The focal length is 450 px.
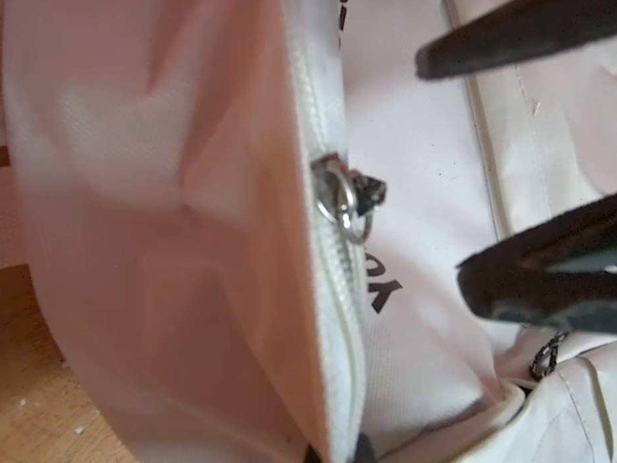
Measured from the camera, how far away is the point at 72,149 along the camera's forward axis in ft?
0.387

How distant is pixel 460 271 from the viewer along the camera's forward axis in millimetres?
89

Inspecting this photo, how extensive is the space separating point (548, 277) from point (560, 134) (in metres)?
0.210

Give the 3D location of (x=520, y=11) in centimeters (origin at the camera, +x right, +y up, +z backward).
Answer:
(3.0, 2.9, -5.9)

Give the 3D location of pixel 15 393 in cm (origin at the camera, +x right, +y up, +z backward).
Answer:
(-10.1, -5.2, -16.5)

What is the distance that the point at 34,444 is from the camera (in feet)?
0.545

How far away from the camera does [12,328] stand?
0.544 feet

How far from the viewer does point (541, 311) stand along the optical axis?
0.236 ft

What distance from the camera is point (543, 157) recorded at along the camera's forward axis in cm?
24.2

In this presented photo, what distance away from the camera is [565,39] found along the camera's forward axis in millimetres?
56

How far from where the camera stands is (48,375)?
16.9cm

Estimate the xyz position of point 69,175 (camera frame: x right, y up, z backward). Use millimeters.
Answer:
(-61, 14, -119)

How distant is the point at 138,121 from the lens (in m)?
0.113
